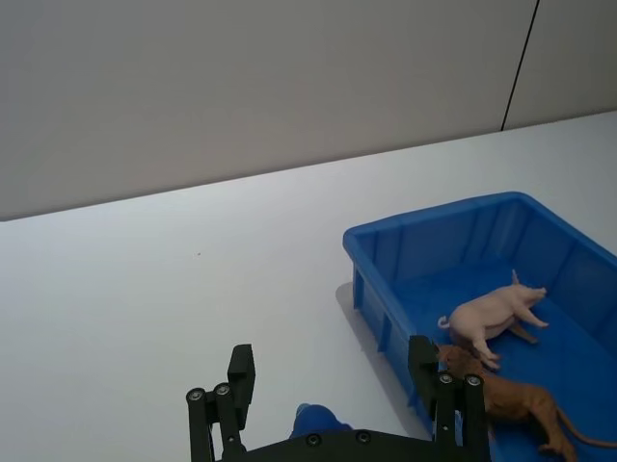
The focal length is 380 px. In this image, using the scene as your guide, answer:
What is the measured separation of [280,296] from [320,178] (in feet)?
0.643

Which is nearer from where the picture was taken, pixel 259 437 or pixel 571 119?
pixel 259 437

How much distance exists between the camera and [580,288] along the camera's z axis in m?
0.290

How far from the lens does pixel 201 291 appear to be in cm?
33.9

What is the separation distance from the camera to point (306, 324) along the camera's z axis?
0.311 metres

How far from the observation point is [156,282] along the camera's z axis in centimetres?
34.5

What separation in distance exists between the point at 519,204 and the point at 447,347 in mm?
155

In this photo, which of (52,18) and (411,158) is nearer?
(52,18)

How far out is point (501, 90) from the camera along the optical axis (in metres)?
0.574

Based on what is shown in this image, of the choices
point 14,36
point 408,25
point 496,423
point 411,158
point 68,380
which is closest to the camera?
point 496,423

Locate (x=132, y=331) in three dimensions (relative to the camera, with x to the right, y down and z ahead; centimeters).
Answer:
(-14.4, 8.6, 30.5)

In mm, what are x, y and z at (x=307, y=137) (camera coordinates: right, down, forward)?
(-4, -118, 506)

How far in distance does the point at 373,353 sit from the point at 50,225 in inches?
14.19

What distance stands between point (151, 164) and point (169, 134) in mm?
43

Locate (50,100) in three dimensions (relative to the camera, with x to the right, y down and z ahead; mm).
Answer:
(-264, -127, 383)

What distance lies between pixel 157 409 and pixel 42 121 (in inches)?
12.62

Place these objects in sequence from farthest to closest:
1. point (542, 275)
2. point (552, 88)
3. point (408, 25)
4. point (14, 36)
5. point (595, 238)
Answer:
1. point (552, 88)
2. point (408, 25)
3. point (595, 238)
4. point (14, 36)
5. point (542, 275)

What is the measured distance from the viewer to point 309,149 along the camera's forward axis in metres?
0.518

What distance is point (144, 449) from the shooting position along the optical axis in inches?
9.40

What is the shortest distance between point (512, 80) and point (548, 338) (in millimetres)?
432

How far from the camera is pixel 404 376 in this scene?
0.262m

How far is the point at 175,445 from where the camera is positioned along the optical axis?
0.241 m

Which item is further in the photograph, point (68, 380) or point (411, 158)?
point (411, 158)
